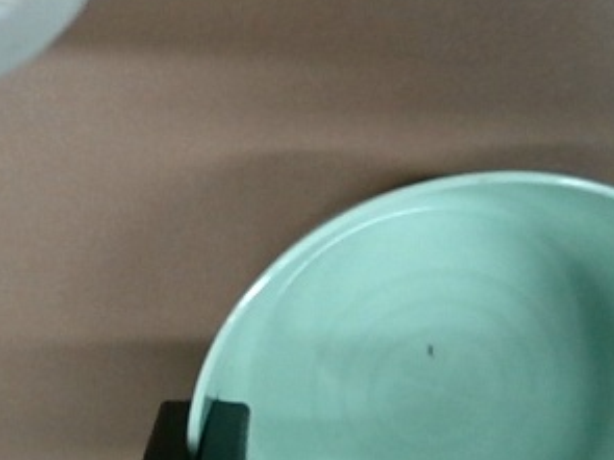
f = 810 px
What's the range from the camera to the point at (419, 225)? Answer: ~0.185 metres
How far is the point at (161, 381) from where the picture was taken? Answer: ~0.191 metres
Depth reading at the point at (121, 386)? Answer: ~0.191 metres
depth check: the point at (63, 23) vs the point at (508, 180), which is farther Answer: the point at (508, 180)
Please report the distance between the lens and the point at (436, 28). Answer: ~0.169 metres
Find out if the point at (263, 173) is farther than 0.4 metres from the camera Answer: no
Please determine how far apart the point at (63, 23) and the point at (121, 386) are. Answer: ~0.127 metres
need distance the point at (436, 28) to the point at (419, 225) Answer: ~0.044 metres
